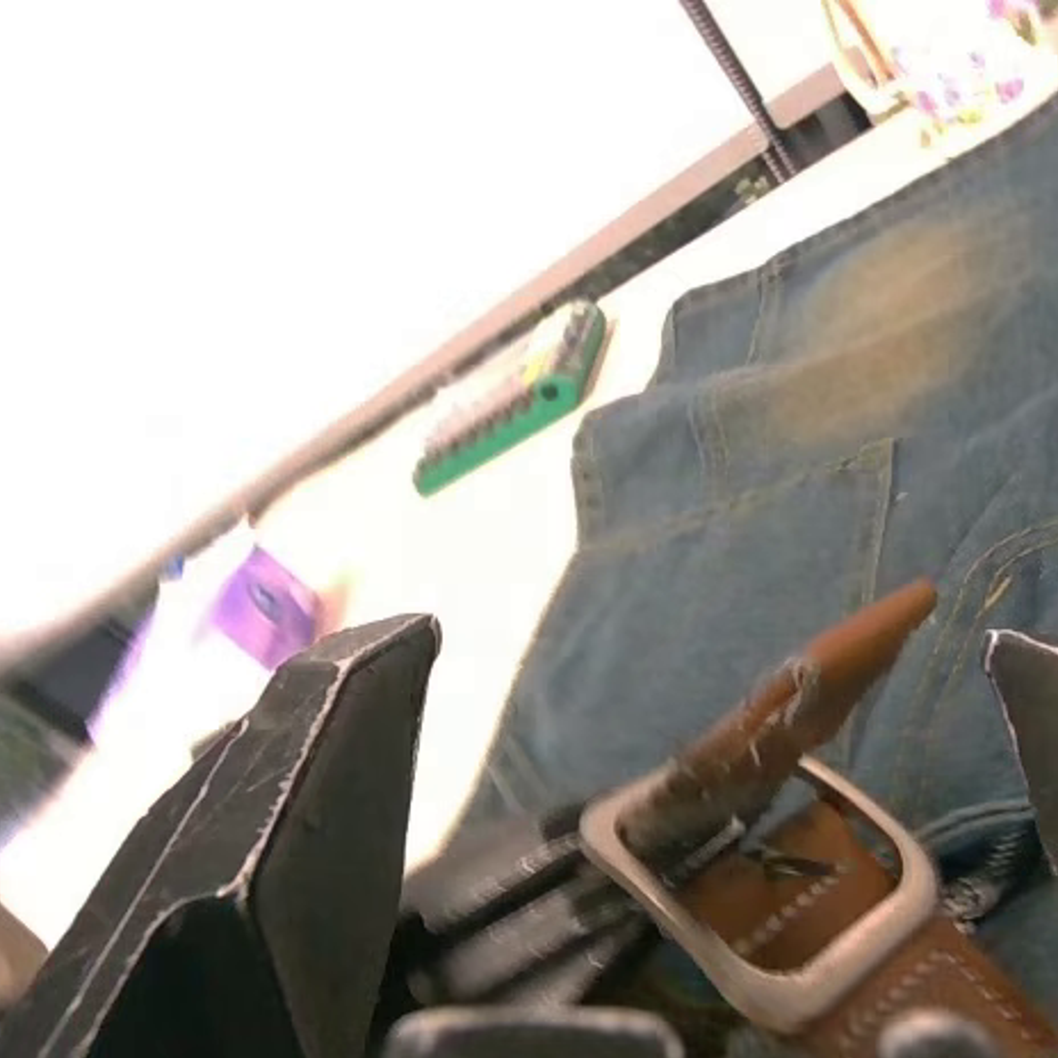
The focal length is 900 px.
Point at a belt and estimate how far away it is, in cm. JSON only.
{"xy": [817, 929], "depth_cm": 13.2}
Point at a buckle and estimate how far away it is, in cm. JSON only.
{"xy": [780, 1002], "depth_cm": 12.2}
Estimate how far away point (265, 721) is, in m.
0.074
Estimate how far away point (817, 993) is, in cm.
12.4
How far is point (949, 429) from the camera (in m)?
0.281
